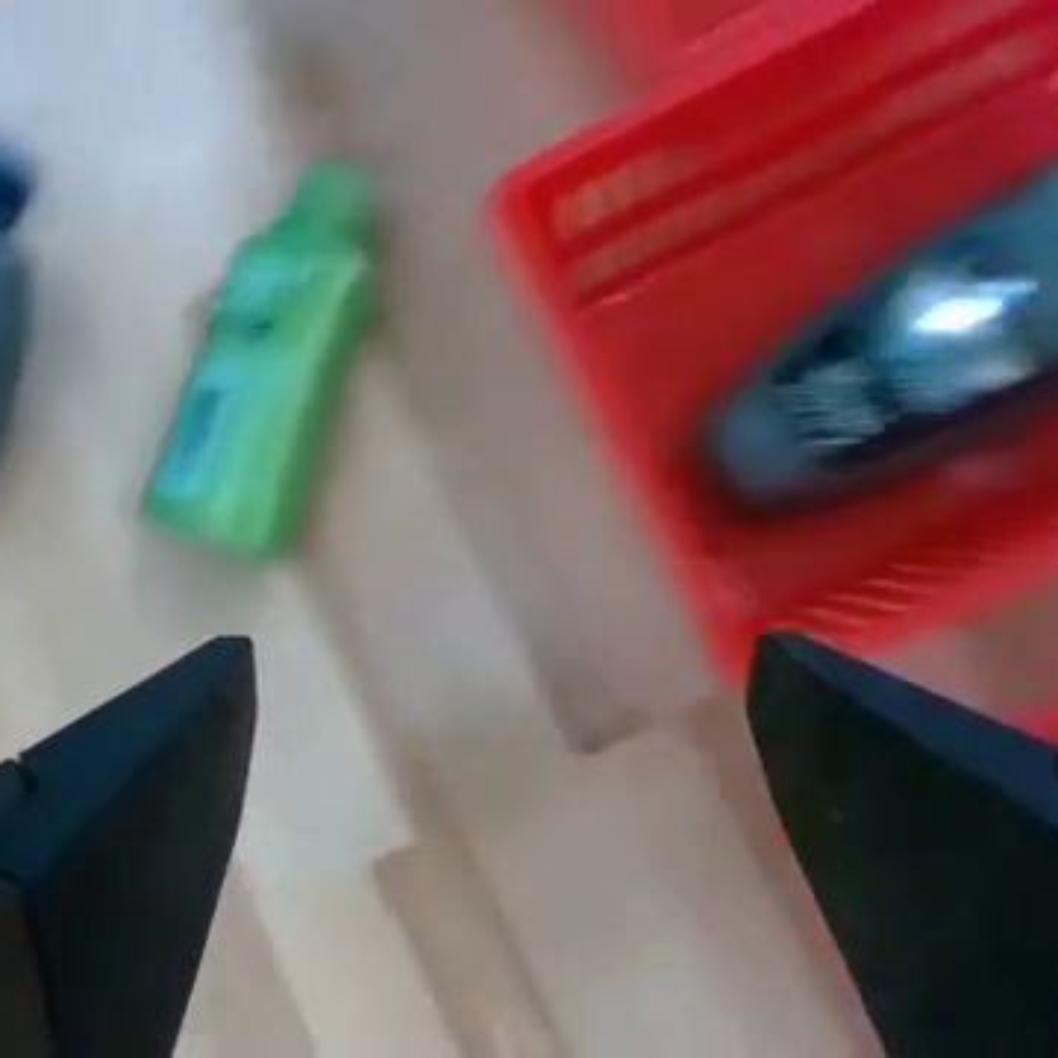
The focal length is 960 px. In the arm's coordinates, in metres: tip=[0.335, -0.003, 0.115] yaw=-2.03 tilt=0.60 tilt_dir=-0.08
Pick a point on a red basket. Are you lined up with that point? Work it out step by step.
Red basket: pixel (677, 204)
Where the gripper would land if it went straight down: (609, 704)
Offset right in the picture: about 0.021 m
Offset up in the picture: about 0.111 m
Picture right, in the arm's axes = (cos(yaw), sin(yaw)) = (cos(-2.03), sin(-2.03)) = (-0.443, -0.896)
Picture up, in the arm's axes = (-sin(yaw), cos(yaw)) = (0.896, -0.443)
Move = offset right * picture right + offset up * picture up = 0.021 * (-0.443, -0.896) + 0.111 * (0.896, -0.443) = (0.090, -0.068) m
Target = tip + move = (0.335, -0.003) + (0.090, -0.068) = (0.425, -0.071) m
Distance to move = sqrt(0.090^2 + (-0.068)^2) = 0.113 m
Lined up (within 0.02 m)? 0.113 >= 0.02, so no
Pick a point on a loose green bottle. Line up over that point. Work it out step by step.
Loose green bottle: pixel (260, 412)
Where the gripper would land if it went straight down: (609, 704)
Offset right in the picture: about -0.077 m
Offset up in the picture: about 0.068 m
Picture right, in the arm's axes = (cos(yaw), sin(yaw)) = (cos(-2.03), sin(-2.03)) = (-0.443, -0.896)
Picture up, in the arm's axes = (-sin(yaw), cos(yaw)) = (0.896, -0.443)
Move = offset right * picture right + offset up * picture up = -0.077 * (-0.443, -0.896) + 0.068 * (0.896, -0.443) = (0.095, 0.039) m
Target = tip + move = (0.335, -0.003) + (0.095, 0.039) = (0.430, 0.036) m
Distance to move = sqrt(0.095^2 + 0.039^2) = 0.103 m
Already lined up (within 0.02 m)? 0.103 >= 0.02, so no
